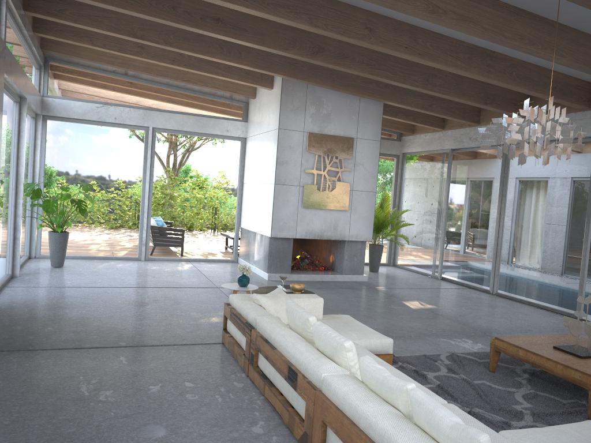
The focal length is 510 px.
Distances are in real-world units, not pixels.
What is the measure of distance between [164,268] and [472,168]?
20.5 feet

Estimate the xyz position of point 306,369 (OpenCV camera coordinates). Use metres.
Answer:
(0.07, 0.93, 3.22)

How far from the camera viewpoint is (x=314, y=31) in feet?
19.8

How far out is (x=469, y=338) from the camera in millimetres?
6079

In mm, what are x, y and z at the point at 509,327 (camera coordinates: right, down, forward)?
(2849, 1415, 6801)

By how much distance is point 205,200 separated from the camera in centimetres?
1074

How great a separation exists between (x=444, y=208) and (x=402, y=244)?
1.14 metres

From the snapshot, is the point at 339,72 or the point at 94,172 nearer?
the point at 339,72

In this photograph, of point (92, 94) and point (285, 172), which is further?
point (92, 94)

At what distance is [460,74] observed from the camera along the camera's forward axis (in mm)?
6811

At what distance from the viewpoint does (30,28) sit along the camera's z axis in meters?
7.54

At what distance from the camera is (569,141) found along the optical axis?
12.5ft

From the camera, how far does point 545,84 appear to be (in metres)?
7.20

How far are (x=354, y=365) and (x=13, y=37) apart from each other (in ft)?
20.9

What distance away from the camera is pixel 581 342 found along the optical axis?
4.89 metres

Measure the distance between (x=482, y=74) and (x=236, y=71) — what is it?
13.9 feet

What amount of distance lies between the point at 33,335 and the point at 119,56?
609 centimetres

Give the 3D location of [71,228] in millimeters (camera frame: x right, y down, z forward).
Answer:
(-4307, 128, 9857)

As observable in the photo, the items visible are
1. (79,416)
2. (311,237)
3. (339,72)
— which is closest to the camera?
(79,416)

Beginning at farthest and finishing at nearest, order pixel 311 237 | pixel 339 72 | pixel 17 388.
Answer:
pixel 311 237 > pixel 339 72 > pixel 17 388

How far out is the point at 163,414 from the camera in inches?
137

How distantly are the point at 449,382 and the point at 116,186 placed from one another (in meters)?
7.71

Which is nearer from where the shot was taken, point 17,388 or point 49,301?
point 17,388
